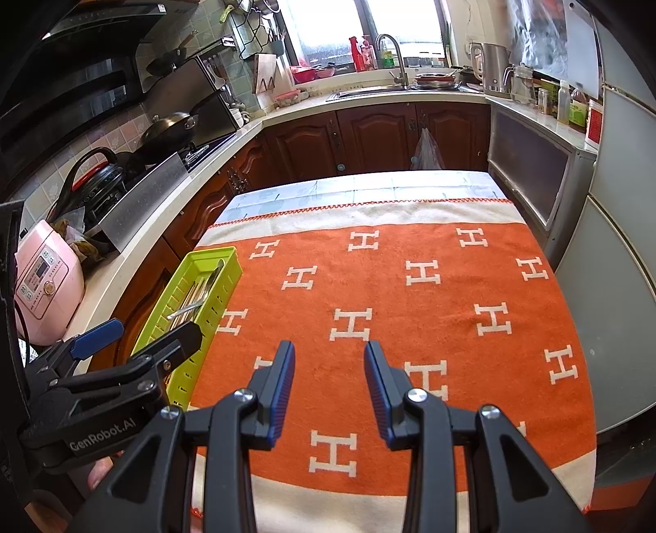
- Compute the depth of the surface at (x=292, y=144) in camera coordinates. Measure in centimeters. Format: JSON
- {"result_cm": 107.5}
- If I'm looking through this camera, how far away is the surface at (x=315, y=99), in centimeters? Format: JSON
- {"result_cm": 115.9}
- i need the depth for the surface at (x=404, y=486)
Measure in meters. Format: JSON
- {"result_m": 0.163}
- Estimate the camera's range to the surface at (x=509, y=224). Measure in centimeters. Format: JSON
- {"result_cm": 34.2}
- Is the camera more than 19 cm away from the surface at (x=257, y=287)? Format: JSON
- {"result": true}
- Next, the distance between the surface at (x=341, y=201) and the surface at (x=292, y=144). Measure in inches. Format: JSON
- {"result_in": 31.7}
